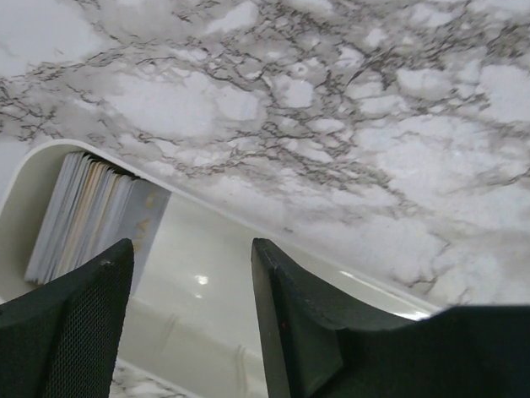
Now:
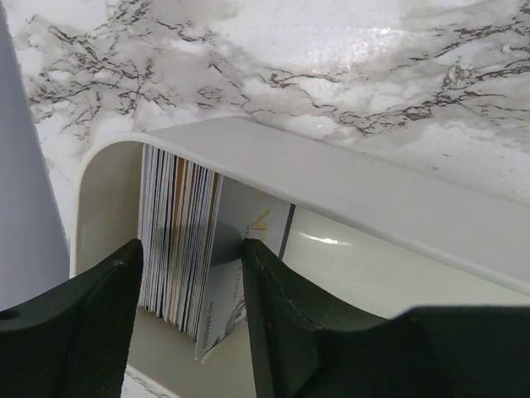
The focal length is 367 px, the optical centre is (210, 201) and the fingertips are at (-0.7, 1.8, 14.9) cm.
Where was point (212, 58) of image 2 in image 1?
[101, 116]
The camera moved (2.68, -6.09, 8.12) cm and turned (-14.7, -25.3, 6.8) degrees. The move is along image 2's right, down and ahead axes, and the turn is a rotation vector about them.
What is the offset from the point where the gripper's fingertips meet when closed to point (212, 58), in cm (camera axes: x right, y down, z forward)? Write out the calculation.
Match in image 1: (101, 116)
Lens distortion: small
Without the rotation = (101, 116) rotated by (14.7, 25.3, -6.8) degrees = (249, 17)
Parallax in y = 17 - 58 = -41 px
Pixels from centre = 17 - 201 = -184 px
Depth = (focal length * move down - pixels from centre * move ahead) / parallax = (367 * (-6.09) - (-184) * 8.12) / (-41) = (-2235.03 - (-1494.08)) / (-41) = -740.95 / (-41) = 18.1 cm
Right of the camera = (x - centre x) * depth / focal length = (212 - 210) * 18.1 / 367 = 0.1 cm
Down from the camera = (y - centre y) * depth / focal length = (58 - 201) * 18.1 / 367 = -7.1 cm
From the fingertips = (right, down, depth) - fingertips = (0.1, -7.1, 18.1) - (-0.7, 1.8, 14.9) = (0.8, -8.9, 3.2) cm
Between the fingers? no
